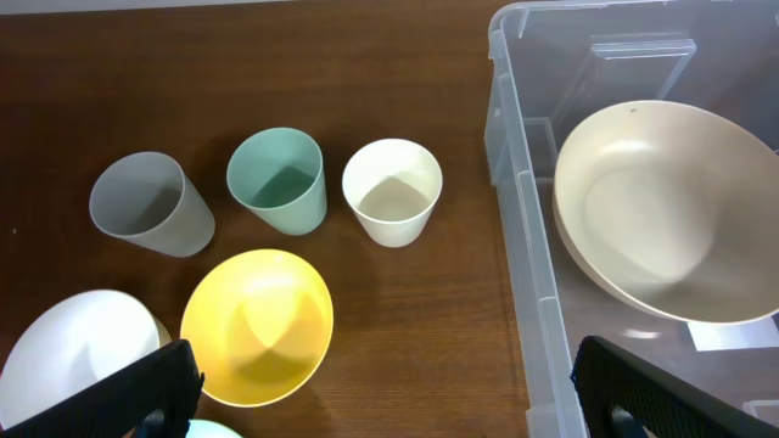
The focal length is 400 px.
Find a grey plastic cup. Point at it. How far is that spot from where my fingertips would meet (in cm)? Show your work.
Where the fingertips would meet: pixel (387, 359), depth ≈ 9.5 cm
Grey plastic cup: pixel (150, 212), depth ≈ 35.9 cm
Ahead = object depth - fingertip depth = 35.9 - 9.5 = 26.4 cm
Right of the fingertips ≈ -22.0 cm
Down from the fingertips ≈ -4.1 cm
Distance = sqrt(ahead^2 + right^2 + down^2) = sqrt(26.4^2 + (-22.0)^2 + (-4.1)^2) = 34.6 cm
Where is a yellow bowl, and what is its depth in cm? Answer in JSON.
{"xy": [258, 314], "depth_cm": 35.0}
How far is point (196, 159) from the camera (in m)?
0.424
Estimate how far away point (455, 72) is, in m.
0.460
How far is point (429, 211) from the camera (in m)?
0.306
